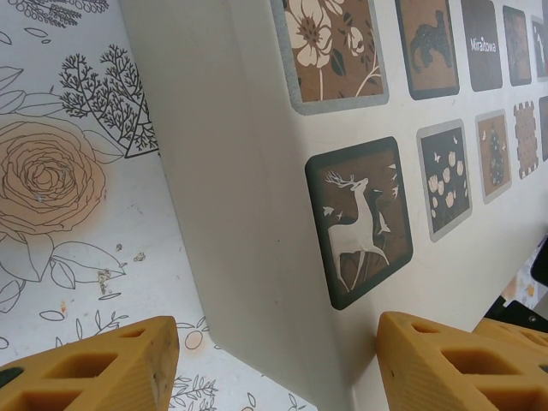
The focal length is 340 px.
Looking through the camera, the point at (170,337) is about 9 cm away.
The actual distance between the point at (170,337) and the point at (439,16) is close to 14 cm.
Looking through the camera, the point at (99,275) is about 13 cm away.
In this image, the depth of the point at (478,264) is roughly 14 cm.
